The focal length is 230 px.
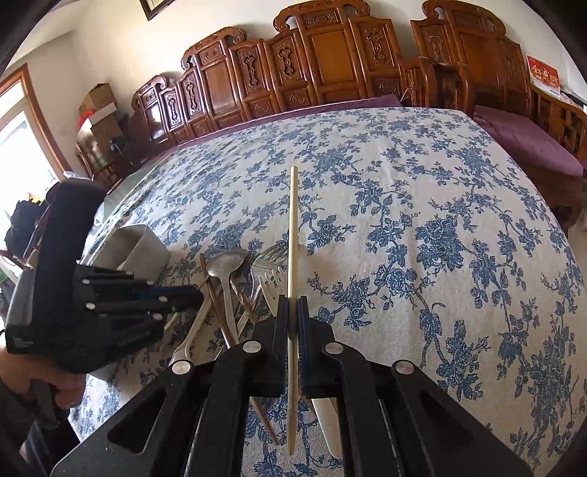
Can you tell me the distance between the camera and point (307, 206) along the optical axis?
26.1 cm

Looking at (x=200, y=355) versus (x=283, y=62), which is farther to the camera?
(x=283, y=62)

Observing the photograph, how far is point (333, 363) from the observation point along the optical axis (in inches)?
2.90

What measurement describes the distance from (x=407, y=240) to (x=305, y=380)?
16.6cm

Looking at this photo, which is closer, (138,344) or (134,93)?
(138,344)

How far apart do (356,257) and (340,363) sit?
13.3cm

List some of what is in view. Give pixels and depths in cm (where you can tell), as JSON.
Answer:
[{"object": "container", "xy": [131, 245]}, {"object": "pale chopstick", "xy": [292, 235], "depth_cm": 14.3}, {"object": "blue floral cloth", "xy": [422, 220], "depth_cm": 19.9}]

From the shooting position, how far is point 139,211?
44.1 centimetres

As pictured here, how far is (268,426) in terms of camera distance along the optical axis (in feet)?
0.389

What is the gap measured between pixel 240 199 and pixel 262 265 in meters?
0.147

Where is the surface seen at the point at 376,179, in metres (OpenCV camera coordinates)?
(0.106, -0.086, 0.262)

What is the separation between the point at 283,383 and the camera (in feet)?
0.224

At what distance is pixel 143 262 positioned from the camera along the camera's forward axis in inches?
9.11

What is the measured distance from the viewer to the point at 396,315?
0.149 meters

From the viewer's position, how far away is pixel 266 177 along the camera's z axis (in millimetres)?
343

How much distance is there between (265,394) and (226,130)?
4.437 ft

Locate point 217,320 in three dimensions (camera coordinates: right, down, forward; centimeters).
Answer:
(-6.8, 6.6, 19.0)

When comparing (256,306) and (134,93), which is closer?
(256,306)
